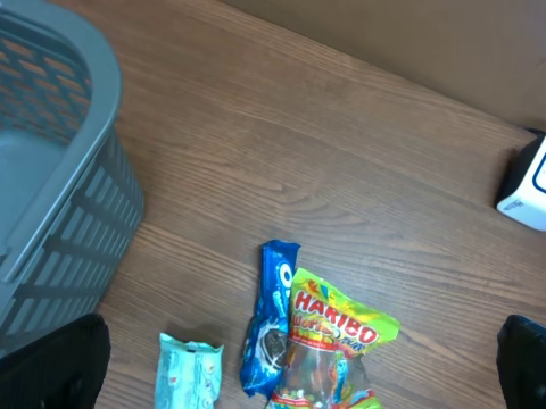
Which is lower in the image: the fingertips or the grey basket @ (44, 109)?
the fingertips

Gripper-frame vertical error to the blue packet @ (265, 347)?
273mm down

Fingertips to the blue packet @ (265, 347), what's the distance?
373mm

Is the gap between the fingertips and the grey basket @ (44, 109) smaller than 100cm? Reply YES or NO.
YES

